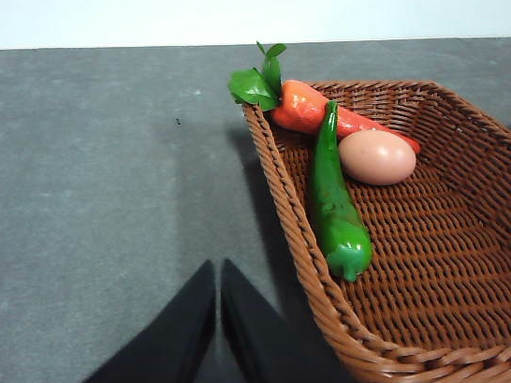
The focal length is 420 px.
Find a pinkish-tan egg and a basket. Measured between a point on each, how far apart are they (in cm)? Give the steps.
Pinkish-tan egg: at (376, 156), depth ≈ 33.2 cm
Basket: at (422, 320), depth ≈ 24.6 cm
Offset in the image plane ≈ 9.7 cm
Depth offset = 33.2 − 24.6 = 8.6 cm
Distance = √(offset in the image plane² + depth offset²) = √(9.7² + 8.6²) = 13.0 cm
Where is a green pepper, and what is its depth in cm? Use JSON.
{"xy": [341, 231], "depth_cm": 25.8}
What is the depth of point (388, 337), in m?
0.237
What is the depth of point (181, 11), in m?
0.691
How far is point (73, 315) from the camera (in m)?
0.255
